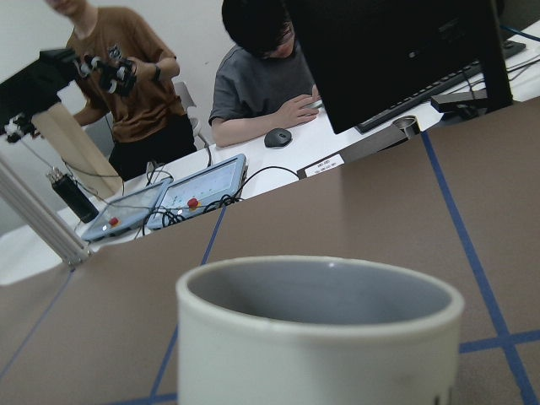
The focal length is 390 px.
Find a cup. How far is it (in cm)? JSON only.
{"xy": [278, 329], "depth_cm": 8.7}
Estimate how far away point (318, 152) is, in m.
1.03
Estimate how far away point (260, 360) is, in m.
0.09
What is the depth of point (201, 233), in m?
0.76
